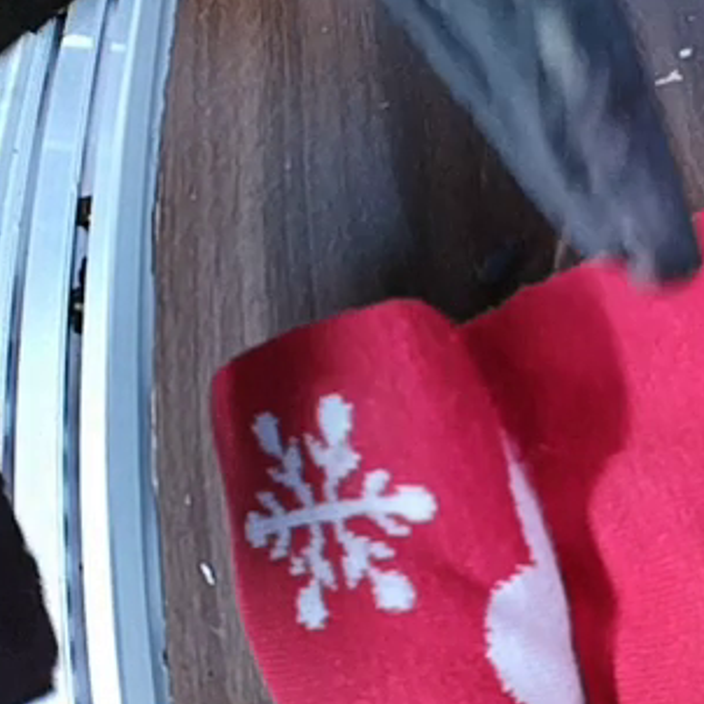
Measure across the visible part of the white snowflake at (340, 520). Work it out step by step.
Actual span ≈ 1.9 cm
Edge pixels: (318, 404), (353, 585)
Span in pixels = √((353 - 318)² + (585 - 404)²) = 184 px
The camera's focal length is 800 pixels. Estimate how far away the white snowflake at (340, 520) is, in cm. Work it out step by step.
Depth = focal length × actual span / span in pixels = 800 × 1.9 / 184 = 8.3 cm
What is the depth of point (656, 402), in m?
0.09
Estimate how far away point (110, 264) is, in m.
0.17
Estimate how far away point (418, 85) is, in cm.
13.6
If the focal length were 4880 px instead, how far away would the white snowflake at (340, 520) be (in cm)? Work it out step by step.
Depth = focal length × actual span / span in pixels = 4880 × 1.9 / 184 = 50.4 cm
